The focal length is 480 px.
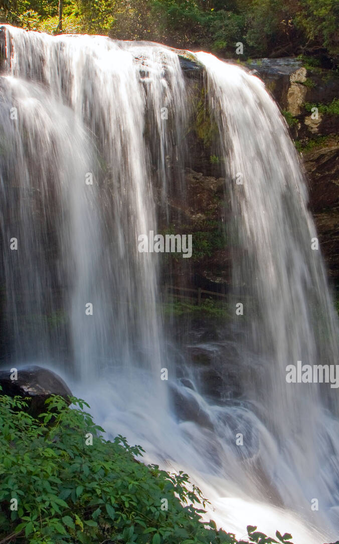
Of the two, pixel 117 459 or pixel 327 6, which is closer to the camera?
pixel 117 459

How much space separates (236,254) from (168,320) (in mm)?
2480

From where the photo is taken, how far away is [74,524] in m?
3.11

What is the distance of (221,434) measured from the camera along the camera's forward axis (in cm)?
874

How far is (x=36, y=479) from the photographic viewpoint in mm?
3258

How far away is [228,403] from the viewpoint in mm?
10131

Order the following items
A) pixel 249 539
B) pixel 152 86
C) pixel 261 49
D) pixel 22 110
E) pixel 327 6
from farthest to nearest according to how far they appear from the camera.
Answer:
1. pixel 261 49
2. pixel 327 6
3. pixel 152 86
4. pixel 22 110
5. pixel 249 539

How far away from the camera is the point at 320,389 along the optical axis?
451 inches

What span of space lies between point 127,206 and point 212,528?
7.91 meters

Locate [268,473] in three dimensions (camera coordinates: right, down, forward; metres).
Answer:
(1.68, 3.43, 8.32)

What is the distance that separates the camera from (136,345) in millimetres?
10884

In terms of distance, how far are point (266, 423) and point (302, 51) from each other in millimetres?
11011

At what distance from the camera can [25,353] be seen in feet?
32.8

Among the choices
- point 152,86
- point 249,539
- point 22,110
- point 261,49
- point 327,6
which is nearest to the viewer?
point 249,539

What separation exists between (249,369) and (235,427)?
2.24 meters

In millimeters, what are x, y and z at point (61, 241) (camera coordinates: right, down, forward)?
(-2267, -636, 10177)

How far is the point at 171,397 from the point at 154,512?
640 centimetres

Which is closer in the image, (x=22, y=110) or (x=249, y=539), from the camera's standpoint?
(x=249, y=539)

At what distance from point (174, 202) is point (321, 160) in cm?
409

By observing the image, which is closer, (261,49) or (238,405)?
(238,405)

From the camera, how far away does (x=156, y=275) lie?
1164 centimetres

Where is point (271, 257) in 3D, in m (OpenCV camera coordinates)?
(2.47, -0.34, 11.76)

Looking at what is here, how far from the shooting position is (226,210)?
12430 millimetres
